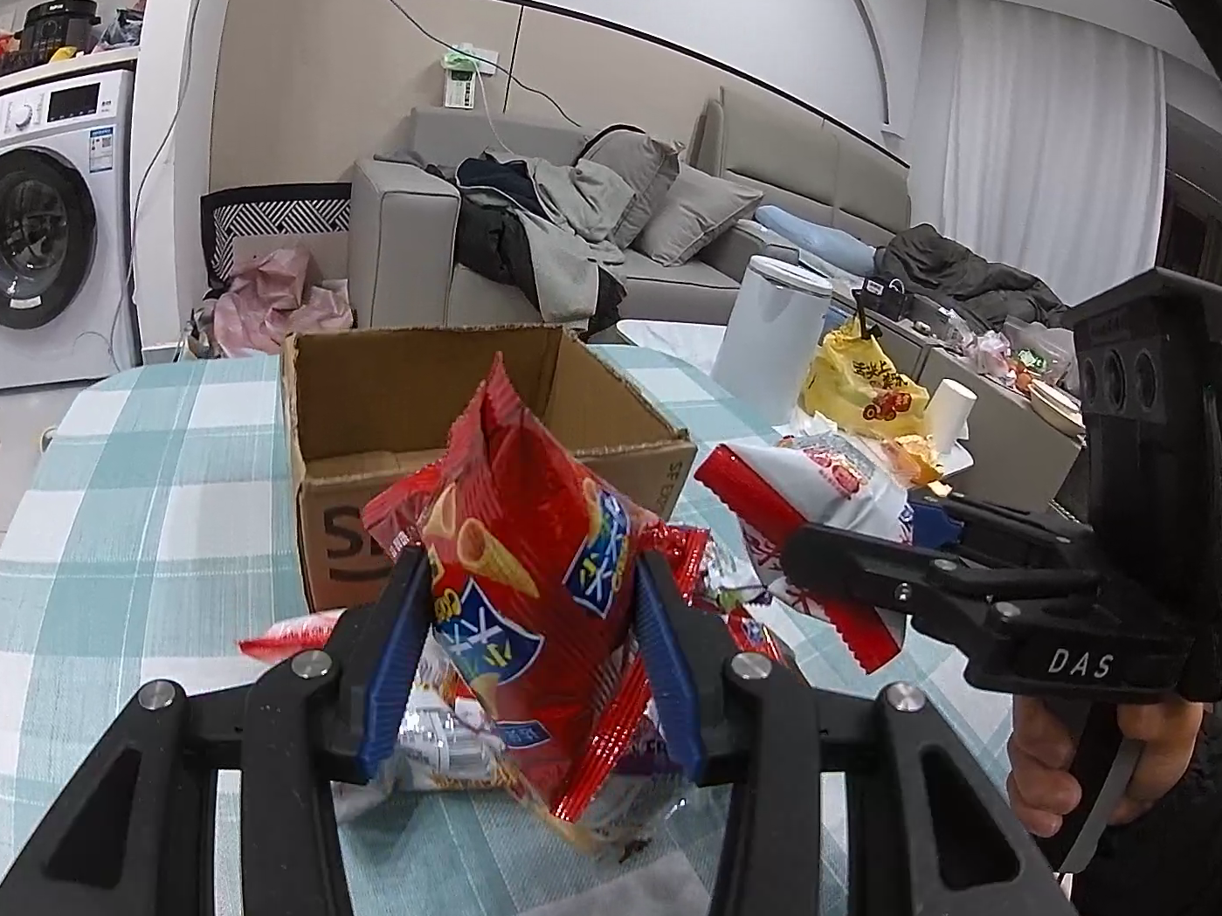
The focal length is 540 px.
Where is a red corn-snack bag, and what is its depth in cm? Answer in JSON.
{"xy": [529, 544], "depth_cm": 10.3}
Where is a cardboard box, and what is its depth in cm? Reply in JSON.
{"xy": [374, 402], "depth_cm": 42.5}
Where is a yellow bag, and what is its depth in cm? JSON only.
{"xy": [854, 382], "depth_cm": 94.3}
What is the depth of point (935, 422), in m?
0.932
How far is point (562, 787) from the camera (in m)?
0.108
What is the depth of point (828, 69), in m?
2.638
